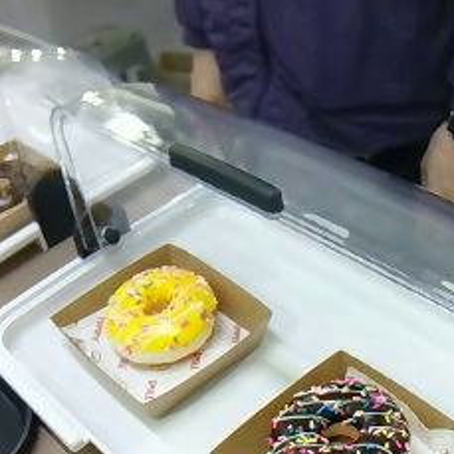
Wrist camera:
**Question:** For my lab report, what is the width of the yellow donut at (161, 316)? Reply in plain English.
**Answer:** Measured across, the yellow donut at (161, 316) comes to 8.9 centimetres.

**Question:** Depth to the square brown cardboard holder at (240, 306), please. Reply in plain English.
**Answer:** From where the picture was taken, the square brown cardboard holder at (240, 306) is about 58.2 centimetres away.

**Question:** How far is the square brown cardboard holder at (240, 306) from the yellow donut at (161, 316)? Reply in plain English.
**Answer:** The actual distance between the square brown cardboard holder at (240, 306) and the yellow donut at (161, 316) is close to 6.5 centimetres.

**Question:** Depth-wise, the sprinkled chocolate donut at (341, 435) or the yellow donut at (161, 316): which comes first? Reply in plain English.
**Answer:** Between the sprinkled chocolate donut at (341, 435) and the yellow donut at (161, 316), the one that comes first in depth is the sprinkled chocolate donut.

